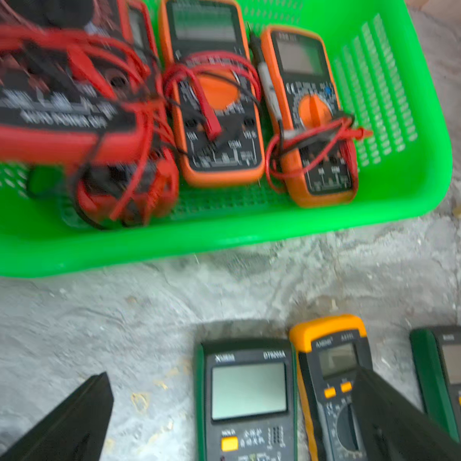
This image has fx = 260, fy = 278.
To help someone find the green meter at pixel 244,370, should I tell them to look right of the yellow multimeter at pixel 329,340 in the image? no
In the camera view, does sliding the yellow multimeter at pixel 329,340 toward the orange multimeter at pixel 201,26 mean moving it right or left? left
